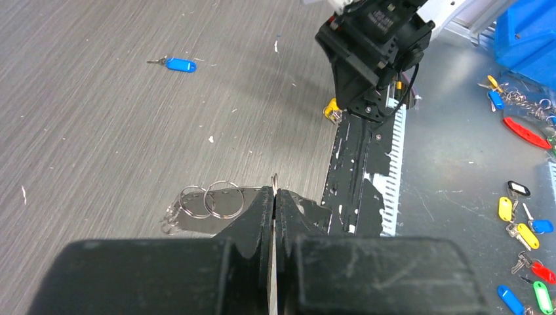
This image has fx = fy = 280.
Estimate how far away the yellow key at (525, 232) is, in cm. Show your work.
Actual size ≈ 5.1 cm
Edge pixels: (518, 224), (538, 247)
Size in pixels = √((538 - 518)² + (247 - 224)²) = 30 px
Depth = focal length · actual size / size in pixels = 280 · 5.1 / 30 = 47.6 cm
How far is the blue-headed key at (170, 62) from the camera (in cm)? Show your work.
Actual size ≈ 6.6 cm
Edge pixels: (156, 60), (195, 68)
Size in pixels = √((195 - 156)² + (68 - 60)²) = 40 px
Depth = focal length · actual size / size in pixels = 280 · 6.6 / 40 = 46.2 cm
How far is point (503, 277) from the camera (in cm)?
45.9
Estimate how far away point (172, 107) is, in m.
0.441
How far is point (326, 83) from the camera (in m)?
0.536
